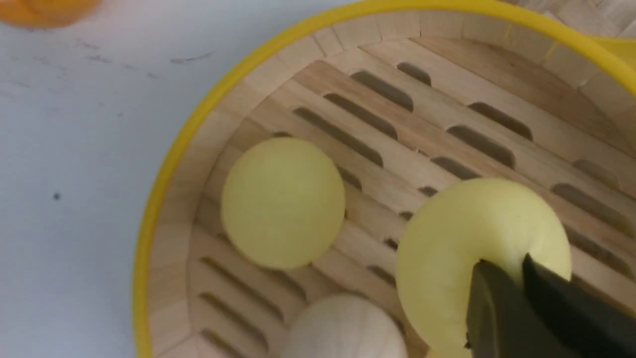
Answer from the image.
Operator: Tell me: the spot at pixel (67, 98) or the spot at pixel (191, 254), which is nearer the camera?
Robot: the spot at pixel (191, 254)
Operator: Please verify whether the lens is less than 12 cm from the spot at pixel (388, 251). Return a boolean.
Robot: false
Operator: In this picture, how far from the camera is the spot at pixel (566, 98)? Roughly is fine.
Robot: 19 cm
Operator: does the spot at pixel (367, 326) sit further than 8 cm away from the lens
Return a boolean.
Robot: true
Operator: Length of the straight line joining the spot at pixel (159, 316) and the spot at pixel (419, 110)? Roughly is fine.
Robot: 15 cm
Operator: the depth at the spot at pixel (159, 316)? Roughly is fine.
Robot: 20 cm
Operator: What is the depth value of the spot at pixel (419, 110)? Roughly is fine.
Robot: 21 cm
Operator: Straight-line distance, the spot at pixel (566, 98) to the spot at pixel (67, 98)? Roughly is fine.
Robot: 30 cm
